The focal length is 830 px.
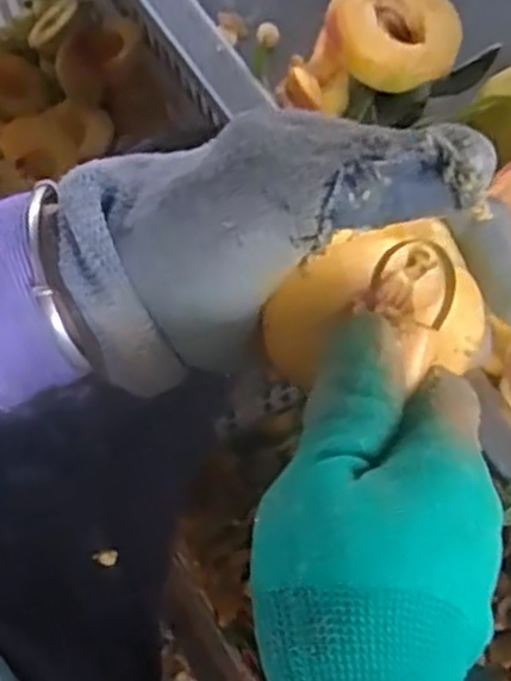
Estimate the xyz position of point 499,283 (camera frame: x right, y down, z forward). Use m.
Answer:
(0.078, -0.017, 0.268)

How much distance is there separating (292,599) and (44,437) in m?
0.234

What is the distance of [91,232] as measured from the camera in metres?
0.252

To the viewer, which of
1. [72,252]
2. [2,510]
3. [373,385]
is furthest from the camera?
[2,510]

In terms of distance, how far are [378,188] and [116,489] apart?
0.243m

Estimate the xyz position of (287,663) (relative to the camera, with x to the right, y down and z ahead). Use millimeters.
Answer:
(8, 81, 197)

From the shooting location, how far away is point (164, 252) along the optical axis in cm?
25.0

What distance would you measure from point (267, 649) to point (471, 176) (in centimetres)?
13.9

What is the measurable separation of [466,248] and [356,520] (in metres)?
0.107

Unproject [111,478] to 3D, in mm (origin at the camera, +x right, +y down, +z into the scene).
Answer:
(-73, 71, 418)

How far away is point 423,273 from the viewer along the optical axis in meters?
0.265

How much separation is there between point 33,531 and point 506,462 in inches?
9.13

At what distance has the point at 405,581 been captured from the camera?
19.9cm

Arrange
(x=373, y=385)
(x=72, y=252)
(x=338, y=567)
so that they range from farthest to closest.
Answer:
1. (x=72, y=252)
2. (x=373, y=385)
3. (x=338, y=567)

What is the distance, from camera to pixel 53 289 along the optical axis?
25.9 centimetres

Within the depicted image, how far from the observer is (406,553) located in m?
0.202

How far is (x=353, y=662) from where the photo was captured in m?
0.190

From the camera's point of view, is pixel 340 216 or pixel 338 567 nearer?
pixel 338 567

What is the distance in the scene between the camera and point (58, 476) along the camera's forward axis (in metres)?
0.411

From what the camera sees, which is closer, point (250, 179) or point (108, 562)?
point (250, 179)

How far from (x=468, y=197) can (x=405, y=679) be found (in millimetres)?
135

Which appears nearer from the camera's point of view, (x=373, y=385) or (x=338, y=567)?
(x=338, y=567)

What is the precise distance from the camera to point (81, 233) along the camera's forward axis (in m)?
0.252
